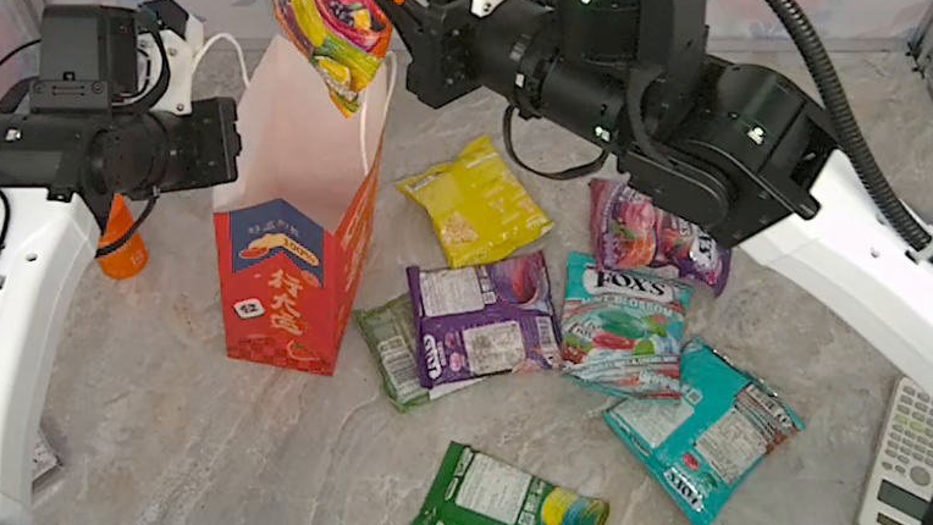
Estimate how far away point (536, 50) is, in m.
0.497
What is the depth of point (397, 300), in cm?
98.9
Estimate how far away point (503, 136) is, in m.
0.558
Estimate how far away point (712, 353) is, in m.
0.930
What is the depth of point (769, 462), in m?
0.876
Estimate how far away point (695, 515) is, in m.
0.839
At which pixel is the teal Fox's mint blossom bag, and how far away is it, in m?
(619, 335), 0.925 m
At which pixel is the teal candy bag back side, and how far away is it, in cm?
(700, 449), 85.7 cm
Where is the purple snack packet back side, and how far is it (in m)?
(486, 319), 0.944 m
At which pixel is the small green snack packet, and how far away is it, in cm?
(387, 324), 96.3 cm
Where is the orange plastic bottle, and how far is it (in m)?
(130, 259), 0.987 m
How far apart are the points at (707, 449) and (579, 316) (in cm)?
17.9
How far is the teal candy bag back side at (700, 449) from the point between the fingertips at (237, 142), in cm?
51.5
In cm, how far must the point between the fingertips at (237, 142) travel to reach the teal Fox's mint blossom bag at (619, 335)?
43.0
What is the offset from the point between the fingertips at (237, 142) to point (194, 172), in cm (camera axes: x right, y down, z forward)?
-1.0, 2.3, -10.0
